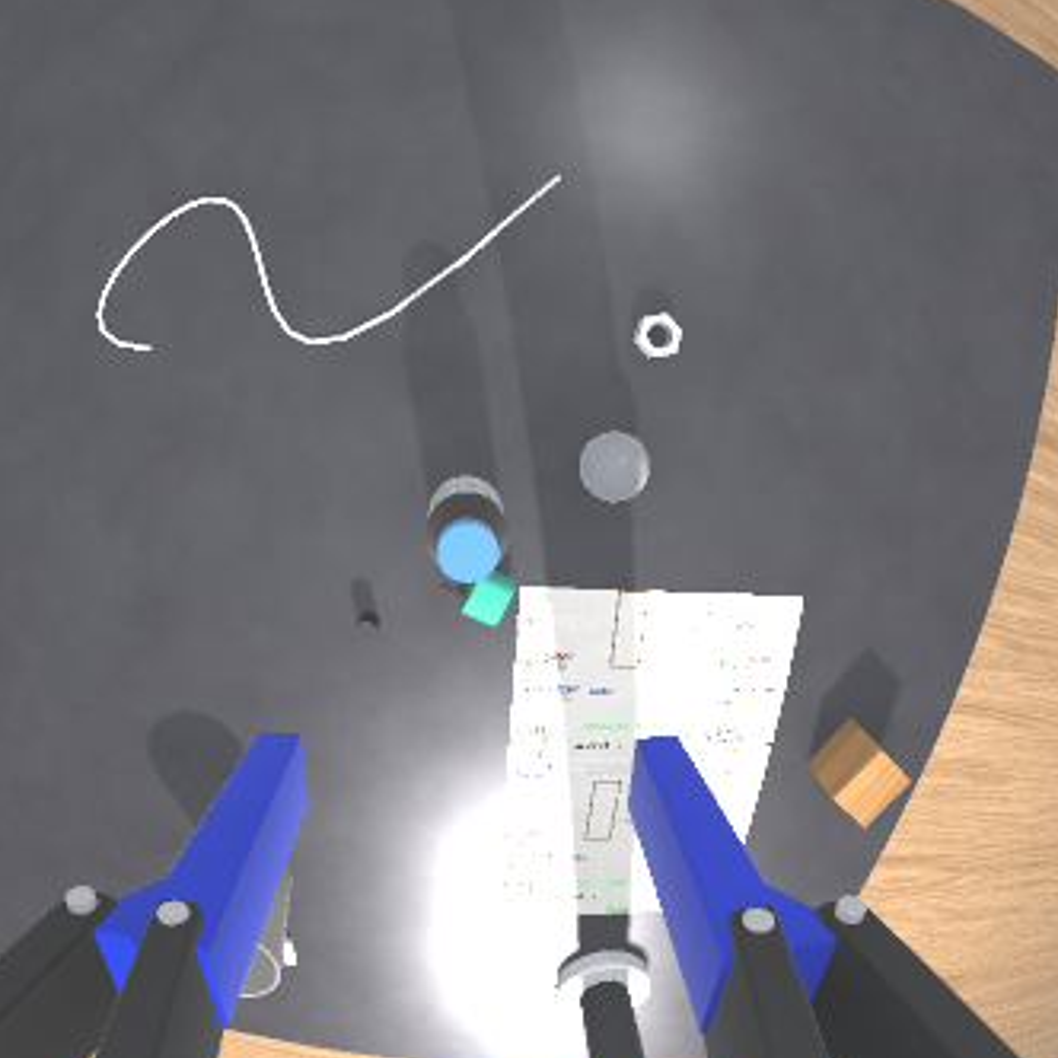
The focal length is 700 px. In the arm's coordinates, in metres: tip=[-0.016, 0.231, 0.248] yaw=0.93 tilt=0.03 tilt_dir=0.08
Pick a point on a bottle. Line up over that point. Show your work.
Bottle: at (466, 533)
Going straight down, the gripper lands at: (462, 535)
Error right in the picture ≈ 0.003 m
Error up in the picture ≈ 0.001 m
Picture right, in the arm's axes = (cos(yaw), sin(yaw)) = (cos(0.93), sin(0.93)) = (0.598, 0.802)
Picture up, in the arm's axes = (-sin(yaw), cos(yaw)) = (-0.802, 0.598)
Move = error right · picture right + error up · picture up = 0.003 · (0.598, 0.802) + 0.001 · (-0.802, 0.598) = (0.001, 0.003) m
Goal = tip + move = (-0.016, 0.231) + (0.001, 0.003) = (-0.015, 0.234) m
Distance to move = √(0.001² + 0.003²) = 0.003 m
Already lined up (within 0.02 m)? 0.003 < 0.02, so yes
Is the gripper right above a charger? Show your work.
Charger: at (485, 597)
Going straight down, the gripper lands at: (462, 535)
Error right in the picture ≈ 0.015 m
Error up in the picture ≈ -0.061 m
Picture right, in the arm's axes = (cos(yaw), sin(yaw)) = (cos(0.93), sin(0.93)) = (0.598, 0.802)
Picture up, in the arm's axes = (-sin(yaw), cos(yaw)) = (-0.802, 0.598)
Move = error right · picture right + error up · picture up = 0.015 · (0.598, 0.802) + (-0.061) · (-0.802, 0.598) = (0.058, -0.024) m
Goal = tip + move = (-0.016, 0.231) + (0.058, -0.024) = (0.042, 0.207) m
Distance to move = √(0.058² + (-0.024)²) = 0.063 m
Lined up (within 0.02 m)? 0.063 ≥ 0.02, so no
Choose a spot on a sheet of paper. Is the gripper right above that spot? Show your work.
Sheet of paper: at (594, 715)
Going straight down, the gripper lands at: (462, 535)
Error right in the picture ≈ 0.097 m
Error up in the picture ≈ -0.160 m
Picture right, in the arm's axes = (cos(yaw), sin(yaw)) = (cos(0.93), sin(0.93)) = (0.598, 0.802)
Picture up, in the arm's axes = (-sin(yaw), cos(yaw)) = (-0.802, 0.598)
Move = error right · picture right + error up · picture up = 0.097 · (0.598, 0.802) + (-0.160) · (-0.802, 0.598) = (0.186, -0.018) m
Goal = tip + move = (-0.016, 0.231) + (0.186, -0.018) = (0.170, 0.213) m
Distance to move = √(0.186² + (-0.018)²) = 0.187 m
Lined up (within 0.02 m)? 0.187 ≥ 0.02, so no
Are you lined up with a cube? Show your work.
Cube: at (858, 772)
Going straight down, the gripper lands at: (462, 535)
Error right in the picture ≈ 0.301 m
Error up in the picture ≈ -0.191 m
Picture right, in the arm's axes = (cos(yaw), sin(yaw)) = (cos(0.93), sin(0.93)) = (0.598, 0.802)
Picture up, in the arm's axes = (-sin(yaw), cos(yaw)) = (-0.802, 0.598)
Move = error right · picture right + error up · picture up = 0.301 · (0.598, 0.802) + (-0.191) · (-0.802, 0.598) = (0.333, 0.127) m
Goal = tip + move = (-0.016, 0.231) + (0.333, 0.127) = (0.317, 0.358) m
Distance to move = √(0.333² + 0.127²) = 0.356 m
Lined up (within 0.02 m)? 0.356 ≥ 0.02, so no
